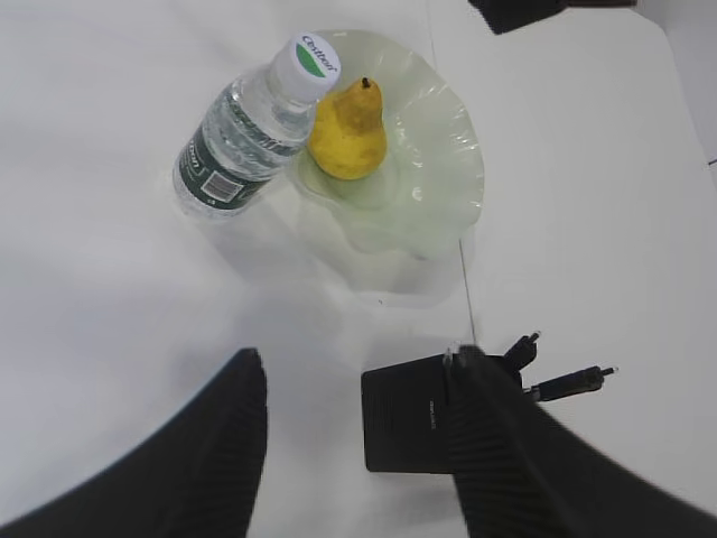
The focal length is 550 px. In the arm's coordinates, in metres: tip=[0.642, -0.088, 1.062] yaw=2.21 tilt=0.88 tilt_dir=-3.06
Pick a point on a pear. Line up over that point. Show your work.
Pear: pixel (347, 140)
Spot straight below the gripper: (101, 397)
Offset right in the picture ≈ 0.153 m
Offset up in the picture ≈ 0.201 m
Picture right, in the arm's axes = (cos(yaw), sin(yaw)) = (cos(2.21), sin(2.21)) = (-0.597, 0.803)
Picture up, in the arm's axes = (-sin(yaw), cos(yaw)) = (-0.803, -0.597)
Move = offset right * picture right + offset up * picture up = 0.153 * (-0.597, 0.803) + 0.201 * (-0.803, -0.597) = (-0.253, 0.003) m
New position = tip + move = (0.642, -0.088) + (-0.253, 0.003) = (0.389, -0.085) m
Length of the move = sqrt((-0.253)^2 + 0.003^2) = 0.253 m
Lined up already (within 0.02 m)? 0.253 >= 0.02, so no
